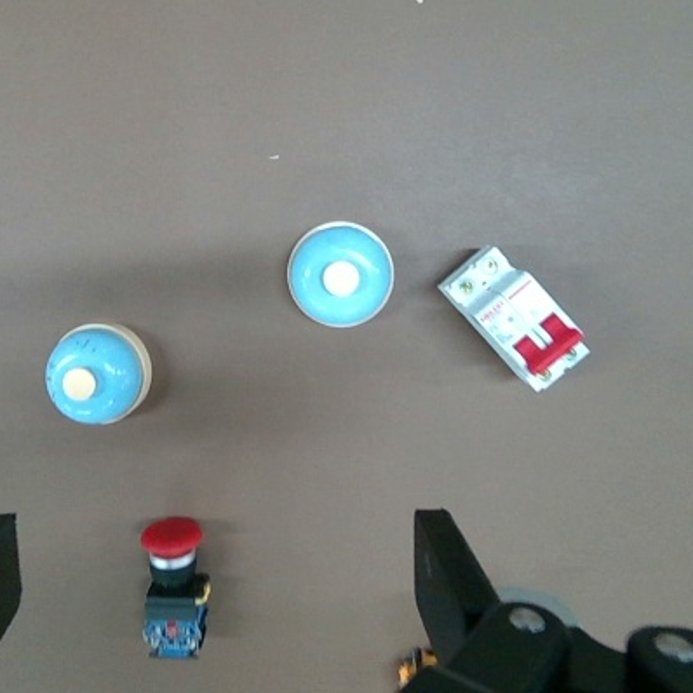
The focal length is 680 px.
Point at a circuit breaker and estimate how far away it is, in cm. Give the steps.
Position in the image: (514, 317)
Edge pixels: (466, 261), (565, 371)
Size in the image = √((565 - 466)² + (371 - 261)²) = 148 px
Actual size ≈ 7.9 cm
Depth = focal length × actual size / size in the image = 680 × 7.9 / 148 = 36.3 cm
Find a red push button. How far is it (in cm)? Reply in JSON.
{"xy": [173, 582], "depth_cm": 41.0}
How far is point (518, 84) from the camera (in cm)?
39.7
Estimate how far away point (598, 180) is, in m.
0.40
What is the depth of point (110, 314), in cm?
43.5
